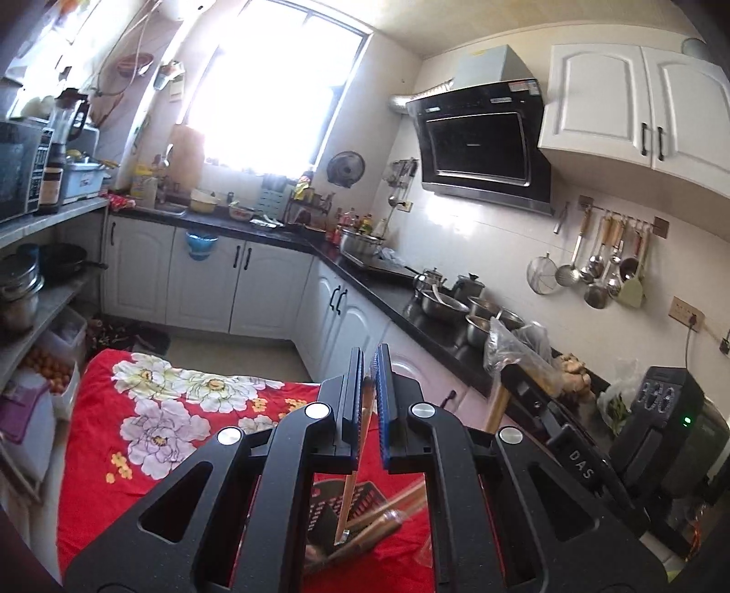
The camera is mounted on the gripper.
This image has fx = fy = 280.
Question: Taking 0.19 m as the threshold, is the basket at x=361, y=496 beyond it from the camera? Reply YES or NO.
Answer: YES

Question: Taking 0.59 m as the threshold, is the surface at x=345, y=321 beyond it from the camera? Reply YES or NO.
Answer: YES

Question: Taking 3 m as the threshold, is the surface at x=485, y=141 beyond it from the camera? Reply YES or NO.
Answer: NO

